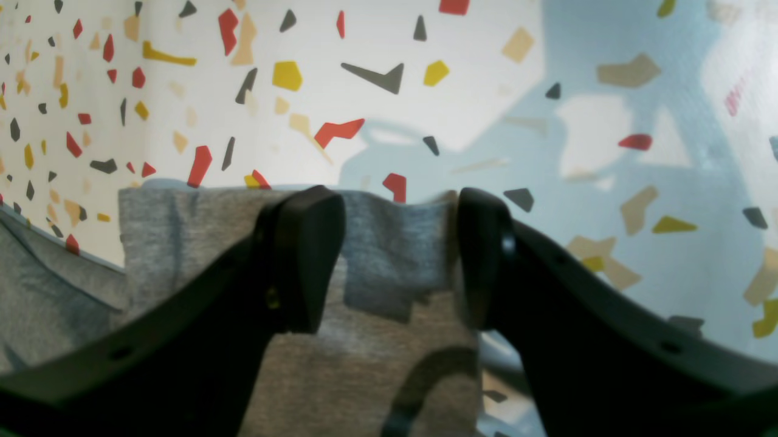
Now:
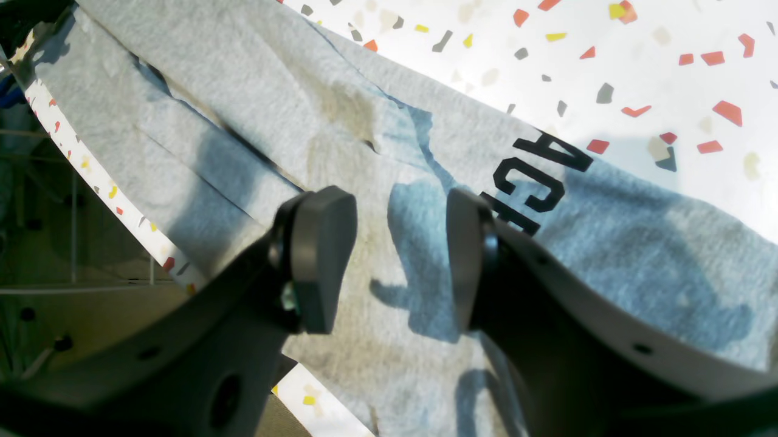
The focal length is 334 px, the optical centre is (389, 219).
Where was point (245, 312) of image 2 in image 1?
on the gripper
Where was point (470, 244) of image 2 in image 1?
on the gripper
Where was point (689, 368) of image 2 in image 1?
on the gripper
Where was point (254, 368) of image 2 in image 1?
on the gripper
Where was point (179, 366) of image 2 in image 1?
on the gripper
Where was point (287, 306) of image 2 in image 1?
on the gripper
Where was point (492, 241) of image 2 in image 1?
on the gripper
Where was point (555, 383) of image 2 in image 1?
on the gripper
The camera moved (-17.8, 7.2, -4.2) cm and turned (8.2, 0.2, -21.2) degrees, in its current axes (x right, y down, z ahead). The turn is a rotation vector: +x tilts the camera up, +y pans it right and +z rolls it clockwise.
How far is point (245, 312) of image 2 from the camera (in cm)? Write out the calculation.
Match in image 1: it moves with the camera, so can't triangulate
Depth ≈ 7.0 cm
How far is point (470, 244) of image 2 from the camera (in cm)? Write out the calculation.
Match in image 1: it moves with the camera, so can't triangulate
Depth ≈ 8.9 cm
